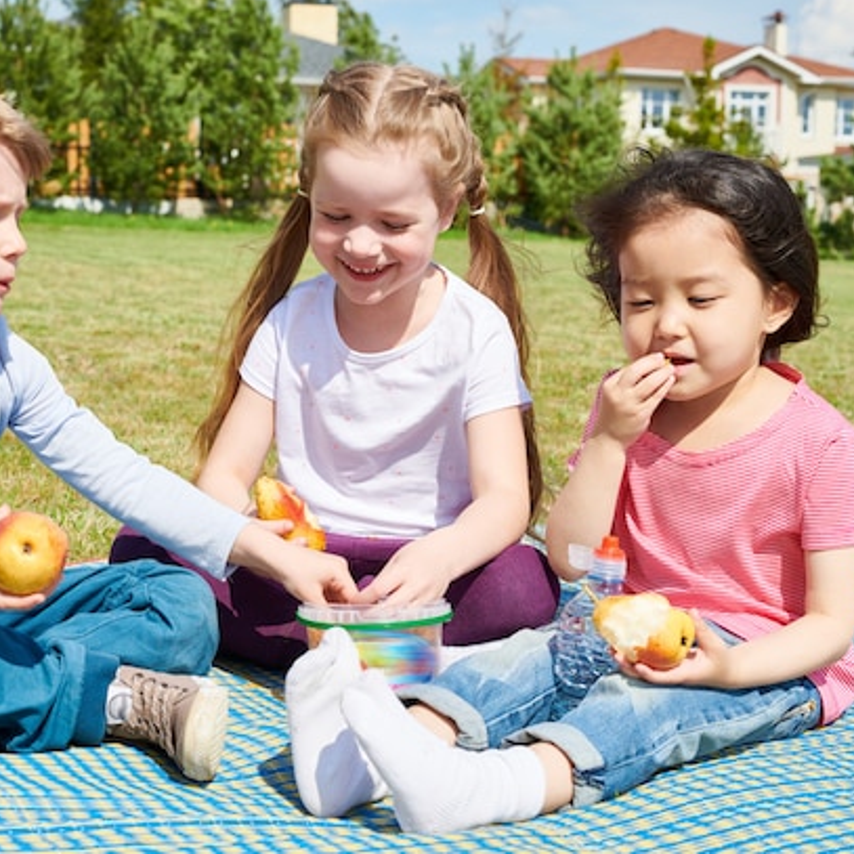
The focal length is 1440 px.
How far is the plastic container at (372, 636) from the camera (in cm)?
284.8
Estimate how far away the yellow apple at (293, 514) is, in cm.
329.7
